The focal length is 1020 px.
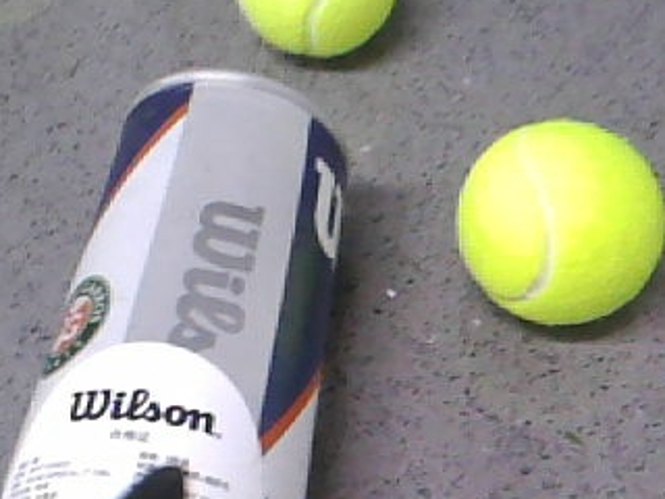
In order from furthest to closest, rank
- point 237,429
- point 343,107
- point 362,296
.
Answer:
point 343,107, point 362,296, point 237,429

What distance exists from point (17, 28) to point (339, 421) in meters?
0.253

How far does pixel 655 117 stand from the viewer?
1.352 feet

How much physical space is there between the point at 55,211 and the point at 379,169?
0.123 m

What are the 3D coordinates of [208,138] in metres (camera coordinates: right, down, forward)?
(-0.037, -0.033, 0.309)

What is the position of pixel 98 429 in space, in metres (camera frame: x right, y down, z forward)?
(-0.055, 0.042, 0.247)

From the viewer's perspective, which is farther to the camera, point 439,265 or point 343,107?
point 343,107

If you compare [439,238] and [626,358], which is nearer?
[626,358]

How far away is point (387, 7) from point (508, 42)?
2.33 inches

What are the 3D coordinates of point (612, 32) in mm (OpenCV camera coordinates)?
(125, -97, 450)

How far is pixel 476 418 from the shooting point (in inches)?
12.73

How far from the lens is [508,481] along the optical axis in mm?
308

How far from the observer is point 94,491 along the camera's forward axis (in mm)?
236

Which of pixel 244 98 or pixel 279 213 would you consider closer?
pixel 279 213

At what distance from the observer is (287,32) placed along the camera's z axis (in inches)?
16.35

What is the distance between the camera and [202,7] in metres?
0.476

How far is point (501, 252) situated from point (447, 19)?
7.15 inches

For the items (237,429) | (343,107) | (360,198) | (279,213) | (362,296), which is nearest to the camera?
(237,429)

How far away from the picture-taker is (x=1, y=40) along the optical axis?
464 mm

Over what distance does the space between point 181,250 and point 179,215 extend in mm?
13

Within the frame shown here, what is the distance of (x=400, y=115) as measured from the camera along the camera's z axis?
1.379 ft

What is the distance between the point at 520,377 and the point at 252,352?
0.346ft

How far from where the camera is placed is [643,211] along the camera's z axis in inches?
12.26
